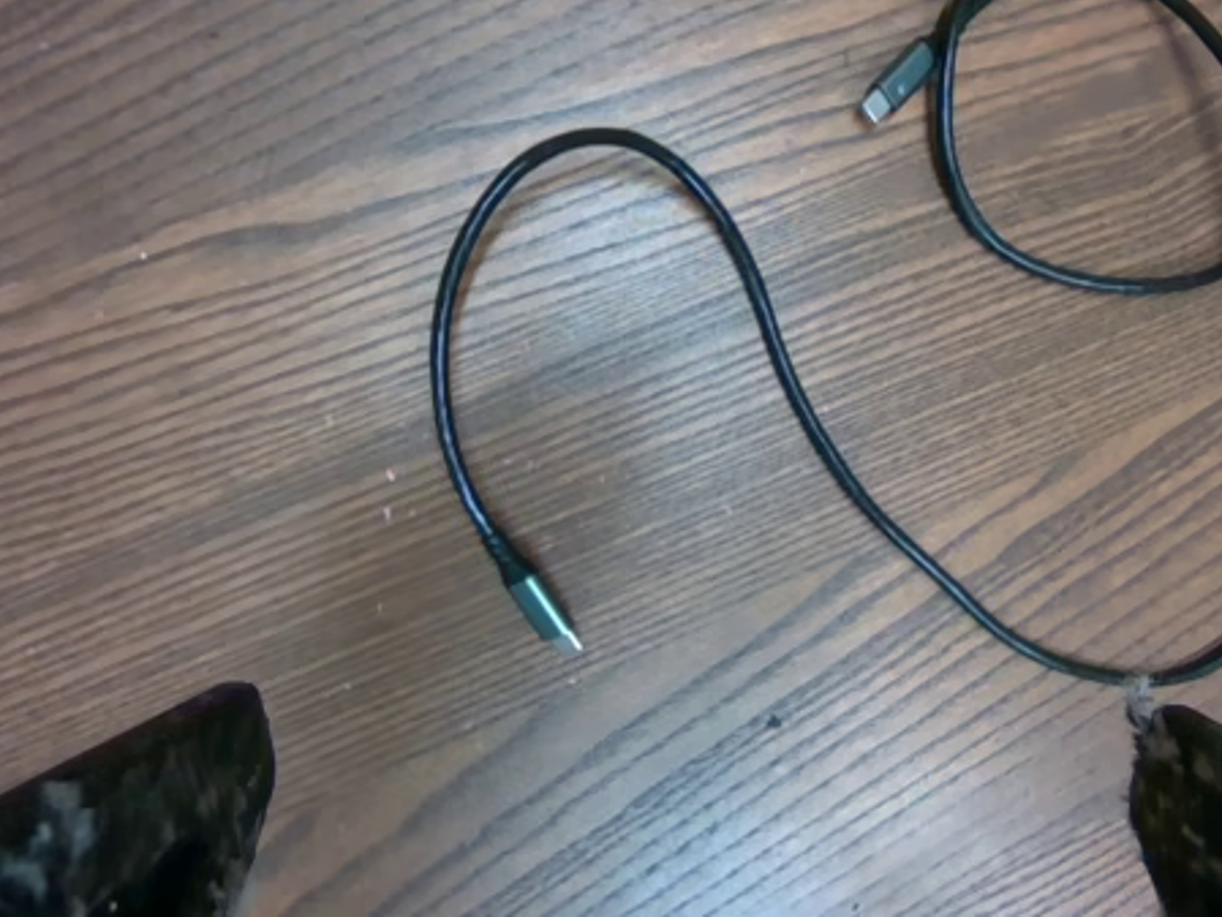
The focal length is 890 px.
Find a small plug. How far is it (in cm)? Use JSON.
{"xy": [904, 77], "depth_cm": 26.5}
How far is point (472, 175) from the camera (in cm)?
25.2
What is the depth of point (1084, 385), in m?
0.286
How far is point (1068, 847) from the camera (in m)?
0.294
